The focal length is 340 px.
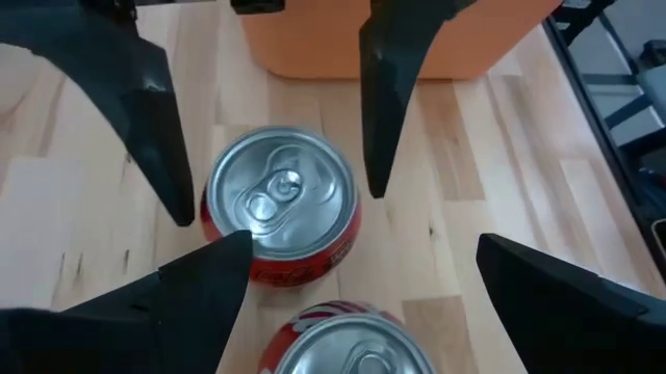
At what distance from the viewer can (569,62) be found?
37.2cm

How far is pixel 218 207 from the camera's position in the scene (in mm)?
111

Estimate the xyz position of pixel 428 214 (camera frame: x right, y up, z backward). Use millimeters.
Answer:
(74, -19, -269)

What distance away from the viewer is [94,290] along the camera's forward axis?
0.682ft

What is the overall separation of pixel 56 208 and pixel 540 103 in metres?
0.43

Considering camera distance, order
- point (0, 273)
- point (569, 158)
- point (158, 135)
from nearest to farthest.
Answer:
point (158, 135) → point (0, 273) → point (569, 158)

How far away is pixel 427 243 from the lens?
0.850 feet

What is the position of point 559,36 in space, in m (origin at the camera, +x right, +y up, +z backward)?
(0.259, 0.178, -0.386)

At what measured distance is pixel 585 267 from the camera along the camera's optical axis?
0.902 ft

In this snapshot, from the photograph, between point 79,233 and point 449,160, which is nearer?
point 79,233

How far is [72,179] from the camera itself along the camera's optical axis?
233 millimetres

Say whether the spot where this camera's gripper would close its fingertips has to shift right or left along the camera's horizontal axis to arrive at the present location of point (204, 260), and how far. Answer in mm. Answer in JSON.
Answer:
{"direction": "left", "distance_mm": 42}

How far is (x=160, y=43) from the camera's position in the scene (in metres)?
0.29

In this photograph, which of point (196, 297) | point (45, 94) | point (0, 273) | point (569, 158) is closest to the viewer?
point (196, 297)

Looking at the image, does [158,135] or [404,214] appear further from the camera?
[404,214]

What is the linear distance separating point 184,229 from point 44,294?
0.283 feet

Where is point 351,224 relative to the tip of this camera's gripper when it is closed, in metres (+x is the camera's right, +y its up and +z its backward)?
(-0.005, 0.007, -0.009)

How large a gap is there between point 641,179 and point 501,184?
14.2cm

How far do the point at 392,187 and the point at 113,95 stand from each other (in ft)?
0.69

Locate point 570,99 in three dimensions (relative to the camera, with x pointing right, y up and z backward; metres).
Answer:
(0.248, 0.097, -0.353)

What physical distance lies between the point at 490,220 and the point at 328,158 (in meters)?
0.20

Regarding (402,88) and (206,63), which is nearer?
(402,88)

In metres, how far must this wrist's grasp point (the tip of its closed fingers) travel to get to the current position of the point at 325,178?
0.03

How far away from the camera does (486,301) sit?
24.9 cm

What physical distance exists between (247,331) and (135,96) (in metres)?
0.16

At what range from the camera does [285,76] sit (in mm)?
296

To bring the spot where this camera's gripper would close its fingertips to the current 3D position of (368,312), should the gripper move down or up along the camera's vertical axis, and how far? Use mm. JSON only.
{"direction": "down", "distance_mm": 23}
